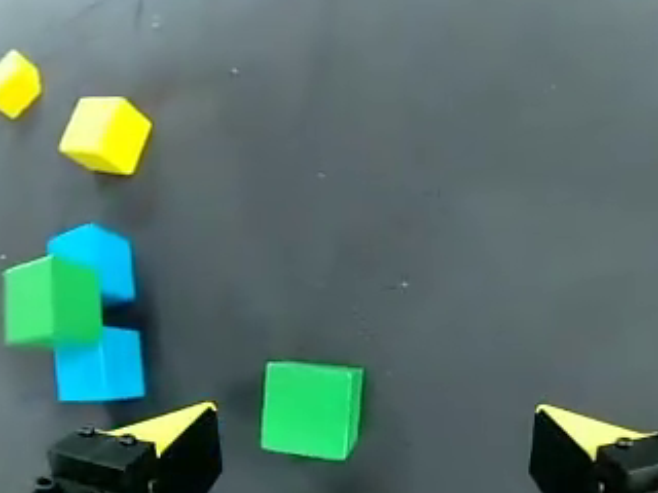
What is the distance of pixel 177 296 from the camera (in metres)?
0.186

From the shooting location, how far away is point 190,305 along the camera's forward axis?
18.4 cm

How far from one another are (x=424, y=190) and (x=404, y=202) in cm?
1.0

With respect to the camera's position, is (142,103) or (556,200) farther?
(142,103)

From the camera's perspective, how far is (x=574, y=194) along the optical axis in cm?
16.5

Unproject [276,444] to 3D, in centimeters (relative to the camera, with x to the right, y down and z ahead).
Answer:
(-1.9, 6.6, 13.4)

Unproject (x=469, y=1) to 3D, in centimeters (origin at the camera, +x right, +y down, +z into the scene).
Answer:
(7.3, -13.4, 19.9)

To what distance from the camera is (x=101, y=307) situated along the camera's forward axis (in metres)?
0.192

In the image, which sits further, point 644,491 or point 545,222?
point 545,222

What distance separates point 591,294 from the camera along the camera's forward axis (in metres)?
0.154

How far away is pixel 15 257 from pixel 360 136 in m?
0.213

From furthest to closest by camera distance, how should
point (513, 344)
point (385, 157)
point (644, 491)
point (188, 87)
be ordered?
point (188, 87) > point (385, 157) > point (513, 344) > point (644, 491)

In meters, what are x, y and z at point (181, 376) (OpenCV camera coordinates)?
(-0.065, 0.056, 0.176)

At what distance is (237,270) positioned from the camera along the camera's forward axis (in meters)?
0.183

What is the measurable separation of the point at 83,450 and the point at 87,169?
19.1 cm

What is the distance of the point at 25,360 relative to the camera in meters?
0.195

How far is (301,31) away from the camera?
0.210 meters

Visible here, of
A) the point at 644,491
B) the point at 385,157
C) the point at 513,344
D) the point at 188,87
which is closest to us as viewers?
the point at 644,491

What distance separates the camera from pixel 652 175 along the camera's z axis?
6.28 inches

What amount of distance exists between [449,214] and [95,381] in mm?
161

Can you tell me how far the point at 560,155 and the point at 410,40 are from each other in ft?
0.306

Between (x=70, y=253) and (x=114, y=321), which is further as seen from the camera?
(x=114, y=321)

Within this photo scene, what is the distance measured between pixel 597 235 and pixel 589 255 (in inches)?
0.41
